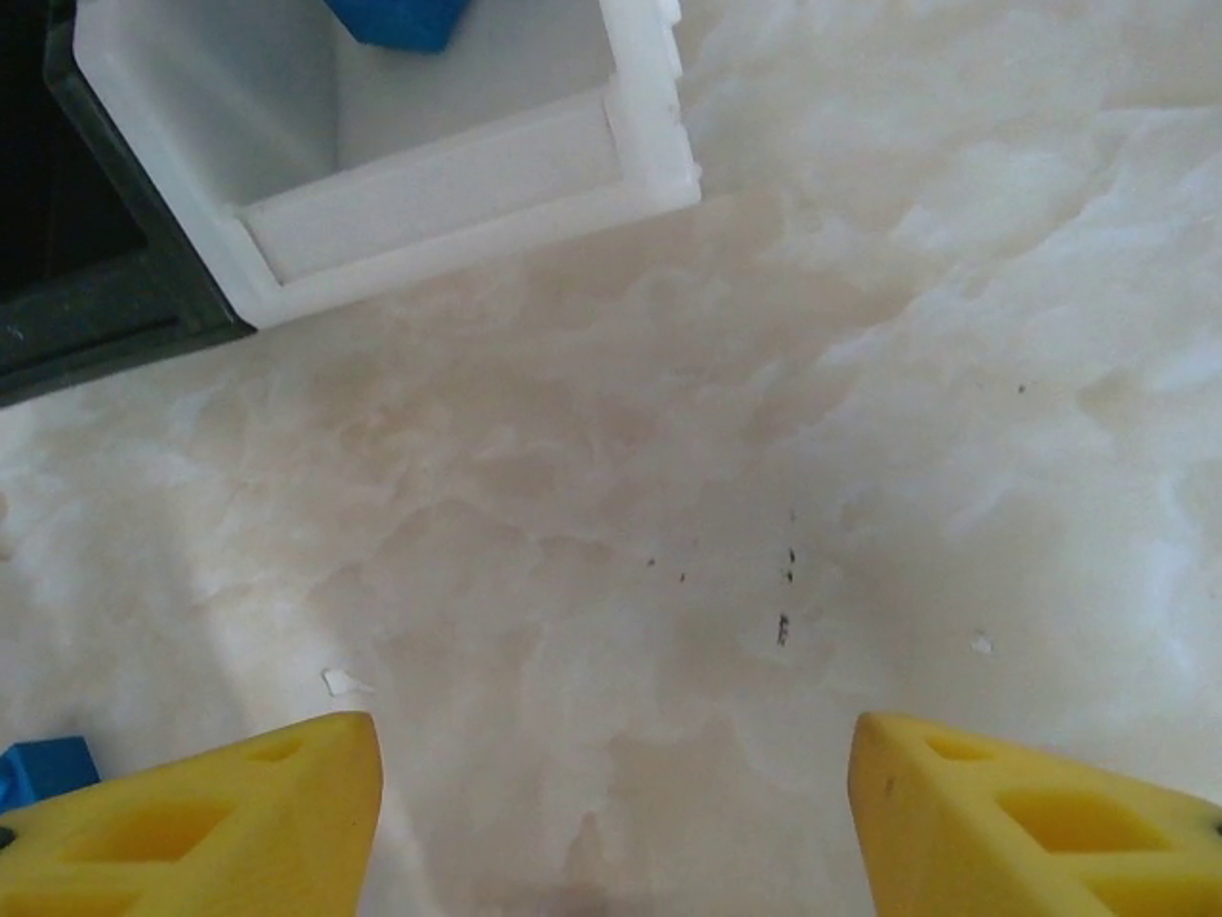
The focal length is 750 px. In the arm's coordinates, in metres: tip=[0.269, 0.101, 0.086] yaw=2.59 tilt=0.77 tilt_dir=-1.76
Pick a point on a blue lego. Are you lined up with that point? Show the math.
Blue lego: at (48, 768)
Spot straight below the gripper: (728, 713)
Error right in the picture ≈ -0.182 m
Error up in the picture ≈ -0.017 m
Picture right, in the arm's axes = (cos(yaw), sin(yaw)) = (cos(2.59), sin(2.59)) = (-0.852, 0.524)
Picture up, in the arm's axes = (-sin(yaw), cos(yaw)) = (-0.524, -0.852)
Move = error right × picture right + error up × picture up = -0.182 × (-0.852, 0.524) + (-0.017) × (-0.524, -0.852) = (0.164, -0.081) m
Goal = tip + move = (0.269, 0.101) + (0.164, -0.081) = (0.433, 0.020) m
Length of the move = √(0.164² + (-0.081)²) = 0.183 m
Lined up (within 0.02 m)? 0.183 ≥ 0.02, so no
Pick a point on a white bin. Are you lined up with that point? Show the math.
White bin: at (281, 134)
Spot straight below the gripper: (728, 713)
Error right in the picture ≈ -0.111 m
Error up in the picture ≈ 0.152 m
Picture right, in the arm's axes = (cos(yaw), sin(yaw)) = (cos(2.59), sin(2.59)) = (-0.852, 0.524)
Picture up, in the arm's axes = (-sin(yaw), cos(yaw)) = (-0.524, -0.852)
Move = error right × picture right + error up × picture up = -0.111 × (-0.852, 0.524) + 0.152 × (-0.524, -0.852) = (0.015, -0.188) m
Goal = tip + move = (0.269, 0.101) + (0.015, -0.188) = (0.284, -0.087) m
Length of the move = √(0.015² + (-0.188)²) = 0.189 m
Lined up (within 0.02 m)? 0.189 ≥ 0.02, so no
